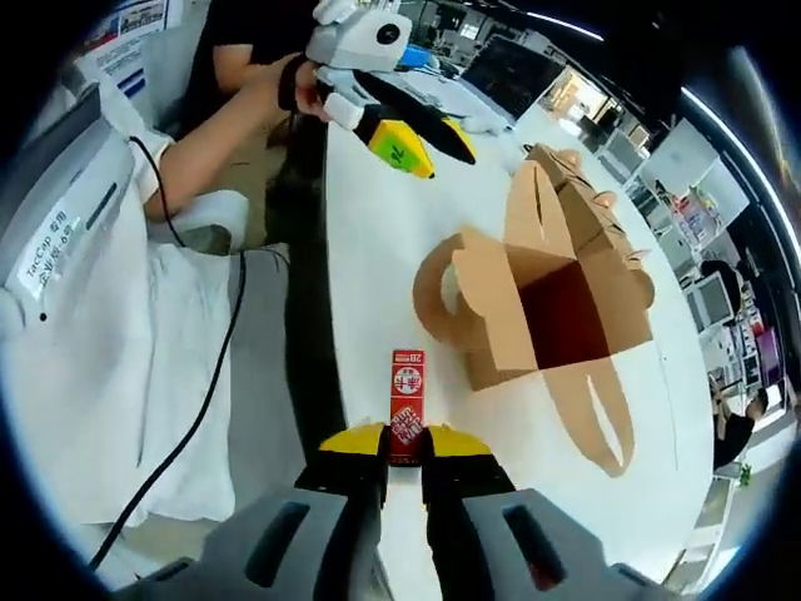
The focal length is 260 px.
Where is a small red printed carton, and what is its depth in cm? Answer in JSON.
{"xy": [407, 393], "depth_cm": 11.6}
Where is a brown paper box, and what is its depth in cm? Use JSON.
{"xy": [552, 301], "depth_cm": 22.9}
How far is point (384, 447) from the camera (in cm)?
9.2
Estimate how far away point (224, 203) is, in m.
0.319
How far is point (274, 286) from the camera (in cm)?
32.1
